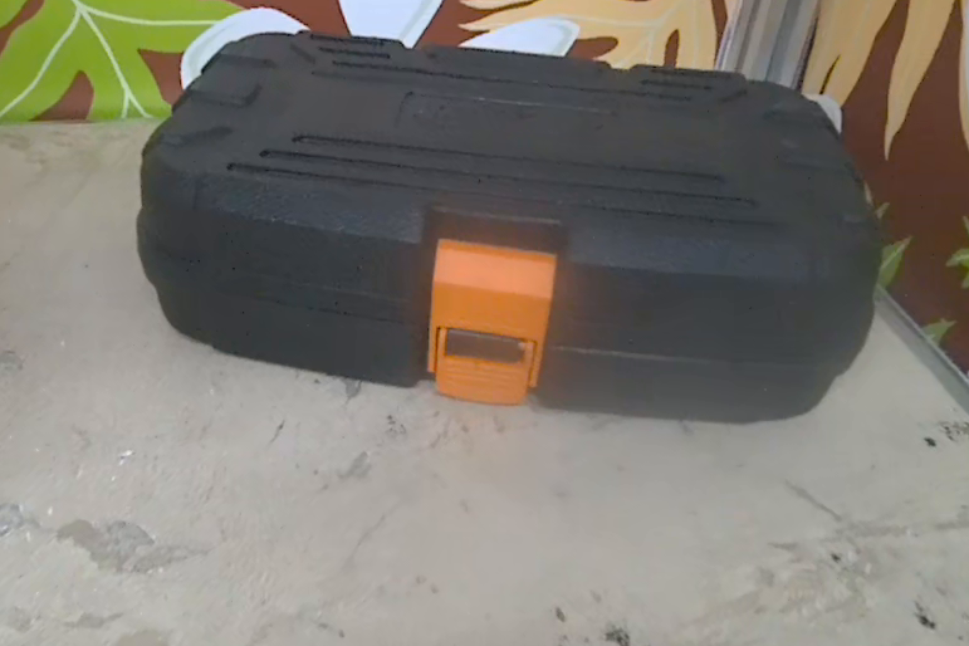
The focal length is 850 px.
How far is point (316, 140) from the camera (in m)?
0.288
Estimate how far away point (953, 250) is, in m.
0.399
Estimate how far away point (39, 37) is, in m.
0.454
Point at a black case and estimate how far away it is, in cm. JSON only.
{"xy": [512, 219], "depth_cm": 25.7}
